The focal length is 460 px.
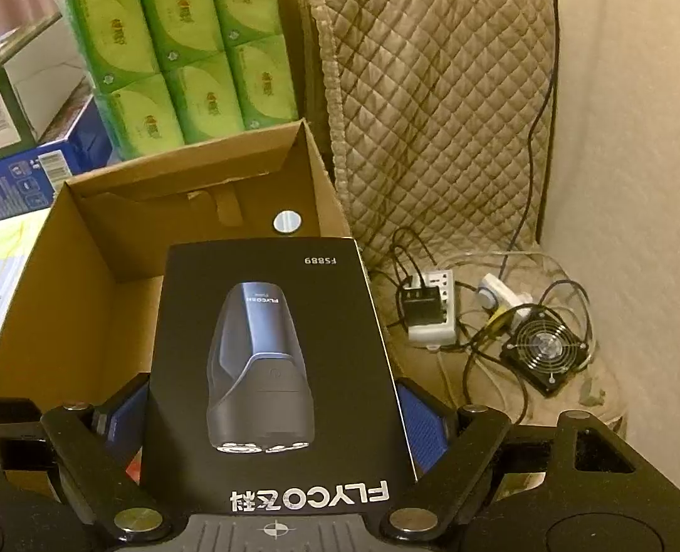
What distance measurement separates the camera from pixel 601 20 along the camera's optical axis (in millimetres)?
538

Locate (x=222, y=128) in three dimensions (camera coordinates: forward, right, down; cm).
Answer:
(58.1, -15.0, -19.4)

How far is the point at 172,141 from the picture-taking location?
1.811ft

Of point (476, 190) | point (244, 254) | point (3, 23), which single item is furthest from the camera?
point (3, 23)

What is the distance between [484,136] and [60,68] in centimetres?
68.2

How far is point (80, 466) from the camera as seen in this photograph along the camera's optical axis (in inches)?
2.53

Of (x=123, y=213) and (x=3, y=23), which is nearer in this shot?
(x=123, y=213)

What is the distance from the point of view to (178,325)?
0.143 meters

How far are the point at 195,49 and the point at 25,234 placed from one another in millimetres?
321

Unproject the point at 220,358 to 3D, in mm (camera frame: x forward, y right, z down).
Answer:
(134, -35, 24)

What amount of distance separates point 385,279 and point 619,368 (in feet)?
1.465

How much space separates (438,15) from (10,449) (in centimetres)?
71.2

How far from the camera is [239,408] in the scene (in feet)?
0.399

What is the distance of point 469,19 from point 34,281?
0.664m

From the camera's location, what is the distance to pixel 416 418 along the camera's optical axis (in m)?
0.116

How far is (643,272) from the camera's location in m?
0.600

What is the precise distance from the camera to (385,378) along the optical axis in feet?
0.439

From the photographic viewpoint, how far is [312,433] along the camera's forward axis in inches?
4.67

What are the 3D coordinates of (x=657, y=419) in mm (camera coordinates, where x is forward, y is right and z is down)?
(580, 499, 216)

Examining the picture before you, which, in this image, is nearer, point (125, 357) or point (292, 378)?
point (292, 378)

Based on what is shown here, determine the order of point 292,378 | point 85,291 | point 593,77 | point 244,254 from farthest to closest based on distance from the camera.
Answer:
point 593,77
point 85,291
point 244,254
point 292,378

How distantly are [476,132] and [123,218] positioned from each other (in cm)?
58.0

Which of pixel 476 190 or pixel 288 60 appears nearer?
pixel 288 60
